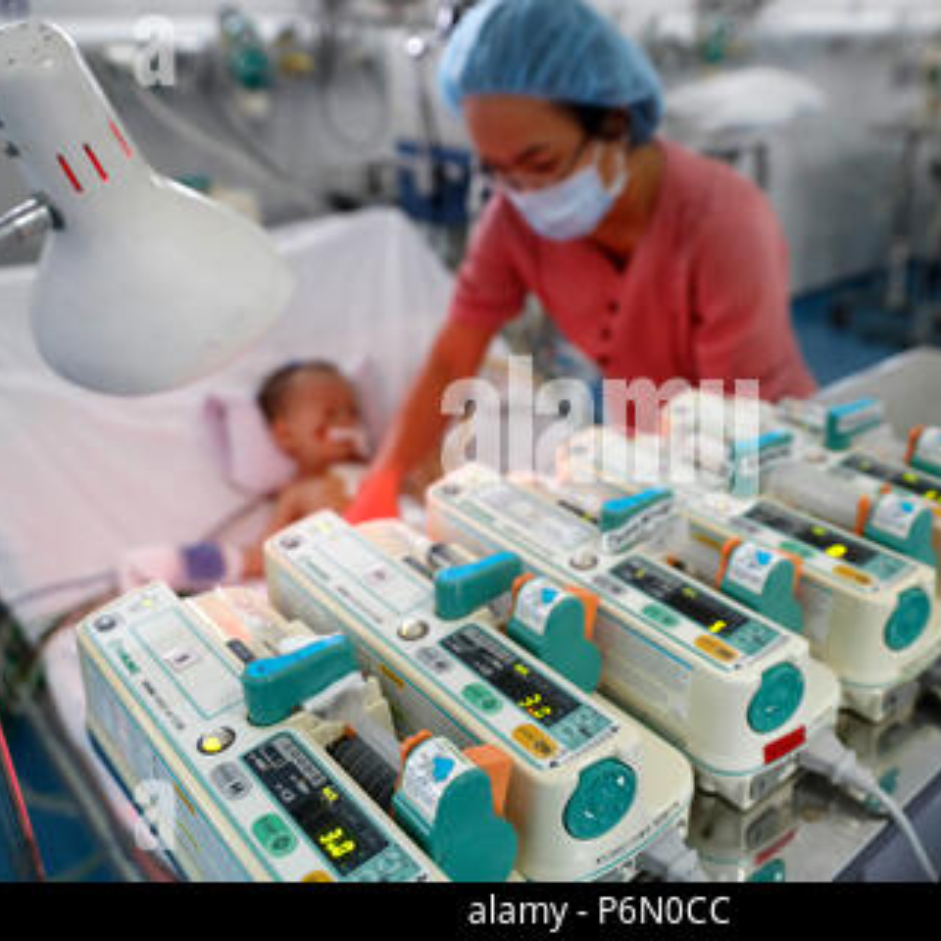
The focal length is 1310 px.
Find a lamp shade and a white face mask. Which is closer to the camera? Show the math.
Lamp shade: at (119, 230), depth ≈ 71.8 cm
White face mask: at (569, 204), depth ≈ 133.9 cm
Compare the depths: 71.8 < 133.9
Closer to the camera: lamp shade
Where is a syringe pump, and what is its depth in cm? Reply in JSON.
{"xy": [272, 751], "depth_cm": 73.1}
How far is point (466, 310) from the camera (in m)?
1.555
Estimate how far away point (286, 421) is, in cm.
180.0
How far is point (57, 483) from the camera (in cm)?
158.2
